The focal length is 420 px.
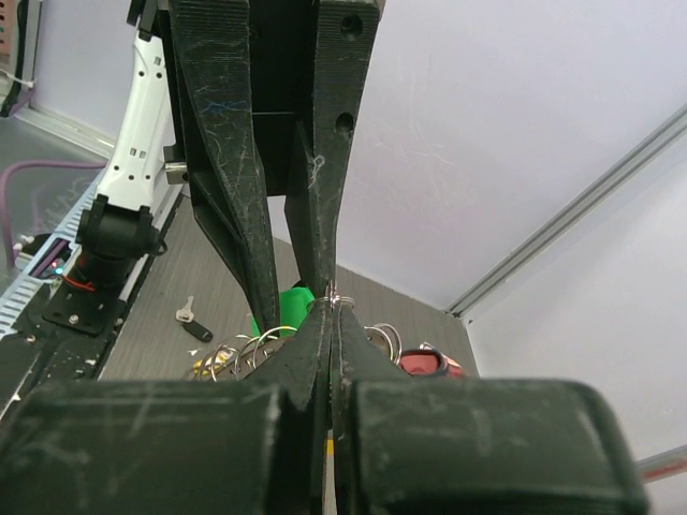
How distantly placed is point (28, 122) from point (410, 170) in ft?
2.237

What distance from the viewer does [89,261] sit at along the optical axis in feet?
1.770

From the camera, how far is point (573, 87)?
72.8 centimetres

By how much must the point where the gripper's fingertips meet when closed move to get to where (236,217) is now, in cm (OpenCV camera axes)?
(-3.4, -3.4, 0.2)

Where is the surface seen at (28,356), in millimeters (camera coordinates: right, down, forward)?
(-354, 108, 477)

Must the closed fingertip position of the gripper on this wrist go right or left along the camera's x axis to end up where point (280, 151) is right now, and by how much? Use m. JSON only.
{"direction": "left", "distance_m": 0.023}

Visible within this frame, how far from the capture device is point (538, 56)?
69.5cm

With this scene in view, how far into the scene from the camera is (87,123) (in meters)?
0.754

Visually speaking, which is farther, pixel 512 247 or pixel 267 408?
pixel 512 247

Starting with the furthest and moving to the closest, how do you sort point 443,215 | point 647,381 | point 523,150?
point 443,215 > point 523,150 > point 647,381

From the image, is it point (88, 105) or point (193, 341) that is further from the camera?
point (88, 105)

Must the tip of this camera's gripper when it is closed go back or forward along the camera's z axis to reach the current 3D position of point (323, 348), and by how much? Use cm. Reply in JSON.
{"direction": "back", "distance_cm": 4.9}

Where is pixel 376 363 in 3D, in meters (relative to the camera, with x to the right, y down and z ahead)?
(0.008, 0.022, 0.090)

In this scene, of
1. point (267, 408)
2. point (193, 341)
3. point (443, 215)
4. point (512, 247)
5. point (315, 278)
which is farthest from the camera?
point (512, 247)

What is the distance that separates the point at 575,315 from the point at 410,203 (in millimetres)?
388

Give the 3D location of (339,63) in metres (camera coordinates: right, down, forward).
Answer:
(0.001, -0.069, 0.146)

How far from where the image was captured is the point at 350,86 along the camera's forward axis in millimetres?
151

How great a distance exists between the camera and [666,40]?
67.9 centimetres

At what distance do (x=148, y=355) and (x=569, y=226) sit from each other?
837 mm

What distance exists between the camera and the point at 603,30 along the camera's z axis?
2.195 feet

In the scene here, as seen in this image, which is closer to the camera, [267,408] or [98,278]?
[267,408]

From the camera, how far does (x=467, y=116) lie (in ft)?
2.501

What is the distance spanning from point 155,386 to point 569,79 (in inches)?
34.01

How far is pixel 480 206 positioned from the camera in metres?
0.889

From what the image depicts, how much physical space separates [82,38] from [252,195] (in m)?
0.719

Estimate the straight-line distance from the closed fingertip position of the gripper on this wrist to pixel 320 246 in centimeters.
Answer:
2.9

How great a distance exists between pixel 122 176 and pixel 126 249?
0.087m
